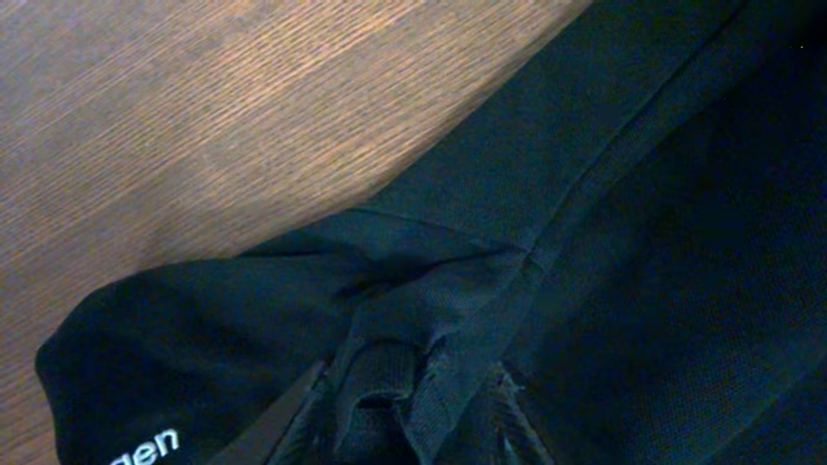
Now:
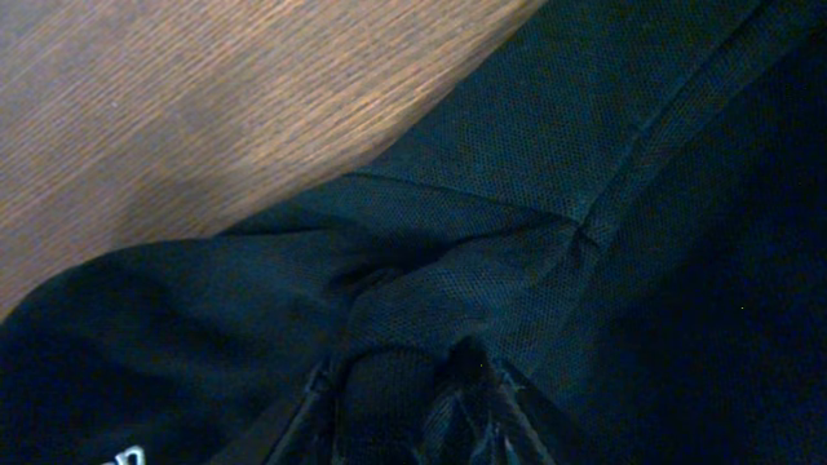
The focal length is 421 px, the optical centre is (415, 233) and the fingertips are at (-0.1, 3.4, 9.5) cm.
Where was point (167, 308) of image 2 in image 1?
[195, 315]
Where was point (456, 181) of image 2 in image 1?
[435, 217]
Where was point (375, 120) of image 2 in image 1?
[371, 166]
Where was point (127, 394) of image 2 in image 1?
[162, 388]
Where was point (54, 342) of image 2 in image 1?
[108, 341]
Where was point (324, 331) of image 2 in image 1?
[328, 334]
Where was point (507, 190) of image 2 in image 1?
[473, 225]
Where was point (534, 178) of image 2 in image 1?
[494, 217]
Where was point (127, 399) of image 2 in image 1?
[163, 392]
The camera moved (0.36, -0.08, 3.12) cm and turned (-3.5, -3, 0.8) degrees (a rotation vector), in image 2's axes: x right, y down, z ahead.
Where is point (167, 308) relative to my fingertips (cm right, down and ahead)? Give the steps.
In image 1: (195, 315)
Lens distortion: small
Corrected for the turn = (195, 315) rotated by (3.5, 3, -0.8) degrees = (225, 290)
Parallax in x = 225 − 167 = 58 px
Pixels from centre = 225 − 415 = -190 px
Depth = (focal length × move right − pixels from centre × move ahead) / parallax = (421 × 0.36 − (-190) × 3.12) / 58 = (151.56 − (-592.8)) / 58 = 744.36 / 58 = 12.8 cm
Right of the camera = (x − centre x) × depth / focal length = (167 − 415) × 12.8 / 421 = -7.5 cm
Down from the camera = (y − centre y) × depth / focal length = (308 − 233) × 12.8 / 421 = 2.3 cm
From the fingertips = (right, down, depth) − fingertips = (-7.5, 2.3, 12.8) − (-0.1, 3.4, 9.5) = (-7.4, -1.1, 3.3) cm
Would closing now pinch that exact spot? no
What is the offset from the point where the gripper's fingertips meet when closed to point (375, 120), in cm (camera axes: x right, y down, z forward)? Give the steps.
In image 1: (371, 166)
Lens distortion: small
Corrected for the turn = (371, 166) rotated by (3.5, 3, -0.8) degrees = (392, 140)
Parallax in y = 140 − 120 = 20 px
Pixels from centre = 140 − 233 = -93 px
Depth = (focal length × move down − pixels from centre × move ahead) / parallax = (421 × (-0.08) − (-93) × 3.12) / 20 = (-33.68 − (-290.16)) / 20 = 256.48 / 20 = 12.8 cm
Right of the camera = (x − centre x) × depth / focal length = (375 − 415) × 12.8 / 421 = -1.2 cm
Down from the camera = (y − centre y) × depth / focal length = (120 − 233) × 12.8 / 421 = -3.4 cm
From the fingertips = (right, down, depth) − fingertips = (-1.2, -3.4, 12.8) − (-0.1, 3.4, 9.5) = (-1.1, -6.8, 3.3) cm
Would closing now pinch that exact spot? no
